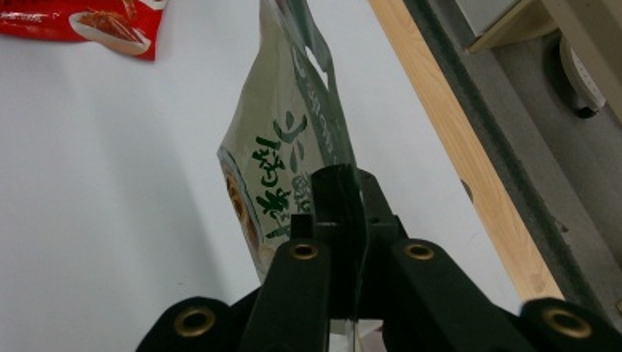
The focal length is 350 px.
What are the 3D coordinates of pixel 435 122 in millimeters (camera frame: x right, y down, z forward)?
(176, -76, 490)

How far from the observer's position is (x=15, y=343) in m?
0.256

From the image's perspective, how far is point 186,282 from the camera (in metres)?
0.305

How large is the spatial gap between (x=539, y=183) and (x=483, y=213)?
1135 millimetres

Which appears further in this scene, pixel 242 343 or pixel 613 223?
pixel 613 223

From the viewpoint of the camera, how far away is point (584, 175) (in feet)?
4.837

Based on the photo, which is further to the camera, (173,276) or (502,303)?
(502,303)

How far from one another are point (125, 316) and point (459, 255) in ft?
1.148

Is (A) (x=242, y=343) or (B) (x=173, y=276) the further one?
(B) (x=173, y=276)

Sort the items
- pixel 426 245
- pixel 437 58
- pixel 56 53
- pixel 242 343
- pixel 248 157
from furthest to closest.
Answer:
1. pixel 437 58
2. pixel 56 53
3. pixel 248 157
4. pixel 426 245
5. pixel 242 343

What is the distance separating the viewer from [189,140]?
34.7 centimetres

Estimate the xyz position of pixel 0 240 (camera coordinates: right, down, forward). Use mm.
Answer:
(-245, 51, 272)

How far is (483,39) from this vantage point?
1425mm

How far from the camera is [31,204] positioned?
286 millimetres

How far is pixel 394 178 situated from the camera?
41.3 cm

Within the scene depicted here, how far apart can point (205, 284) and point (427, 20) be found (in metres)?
1.527

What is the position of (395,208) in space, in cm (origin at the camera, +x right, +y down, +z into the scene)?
(9.7, 3.8, 40.0)

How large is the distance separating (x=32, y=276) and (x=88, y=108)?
0.503 ft

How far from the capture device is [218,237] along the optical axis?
1.071ft

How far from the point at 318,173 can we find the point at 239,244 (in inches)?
9.77

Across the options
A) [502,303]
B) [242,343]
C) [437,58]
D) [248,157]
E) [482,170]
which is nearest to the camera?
[242,343]

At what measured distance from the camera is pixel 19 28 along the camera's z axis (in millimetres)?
316
